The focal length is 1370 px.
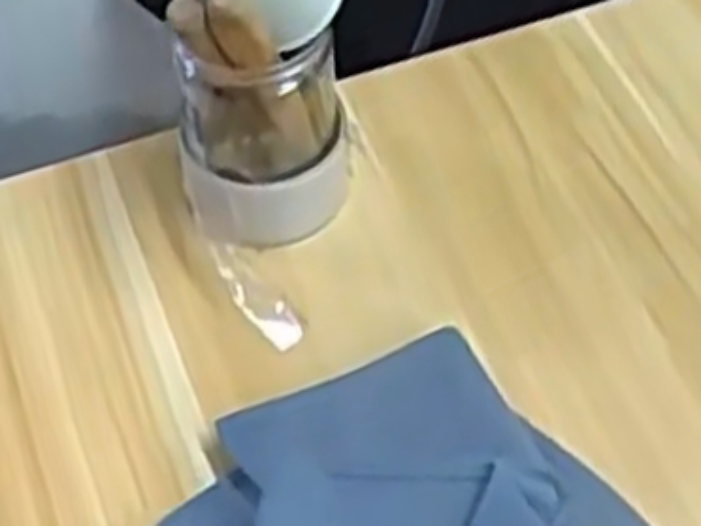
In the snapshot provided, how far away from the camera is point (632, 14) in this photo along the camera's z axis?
0.788 m

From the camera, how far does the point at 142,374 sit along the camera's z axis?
2.180 ft

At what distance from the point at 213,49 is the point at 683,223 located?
0.850ft

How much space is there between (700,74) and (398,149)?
0.171 metres

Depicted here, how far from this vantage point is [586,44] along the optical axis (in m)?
0.769

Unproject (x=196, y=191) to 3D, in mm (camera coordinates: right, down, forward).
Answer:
(-75, -35, 665)

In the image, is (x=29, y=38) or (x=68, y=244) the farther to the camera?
(x=29, y=38)

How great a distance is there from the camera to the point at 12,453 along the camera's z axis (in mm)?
652

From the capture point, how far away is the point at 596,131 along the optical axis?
29.05 inches

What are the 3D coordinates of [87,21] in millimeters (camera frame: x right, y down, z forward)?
(-220, -202, 1137)

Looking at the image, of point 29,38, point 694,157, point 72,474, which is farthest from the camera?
point 29,38

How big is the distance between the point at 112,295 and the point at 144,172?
6.7 cm

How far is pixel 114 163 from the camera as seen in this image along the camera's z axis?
0.707 meters

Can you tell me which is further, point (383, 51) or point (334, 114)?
point (383, 51)

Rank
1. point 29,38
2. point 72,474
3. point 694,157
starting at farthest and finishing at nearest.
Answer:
point 29,38, point 694,157, point 72,474

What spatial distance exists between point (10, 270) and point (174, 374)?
4.12 inches

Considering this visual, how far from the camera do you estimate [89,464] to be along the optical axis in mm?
646

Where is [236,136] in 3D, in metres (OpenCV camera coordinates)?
(-0.060, -0.067, 0.721)

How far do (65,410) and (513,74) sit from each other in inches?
11.93

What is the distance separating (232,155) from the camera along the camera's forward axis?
724 millimetres

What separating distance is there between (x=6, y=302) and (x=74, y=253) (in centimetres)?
4.2

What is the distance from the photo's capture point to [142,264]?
2.249 feet
